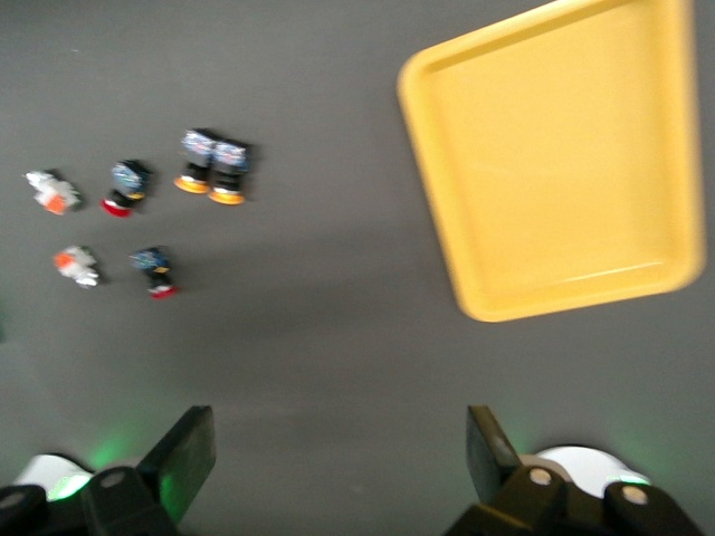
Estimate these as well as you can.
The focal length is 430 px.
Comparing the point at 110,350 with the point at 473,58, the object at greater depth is the point at 110,350.
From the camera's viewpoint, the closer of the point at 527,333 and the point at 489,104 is the point at 489,104.
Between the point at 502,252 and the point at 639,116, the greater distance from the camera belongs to the point at 502,252.
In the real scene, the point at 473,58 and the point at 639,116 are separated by 185 mm, point to point.
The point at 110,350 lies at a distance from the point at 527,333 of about 700 mm.
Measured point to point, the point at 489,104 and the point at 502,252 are 179 mm apart.
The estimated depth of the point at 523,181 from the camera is 502 mm.
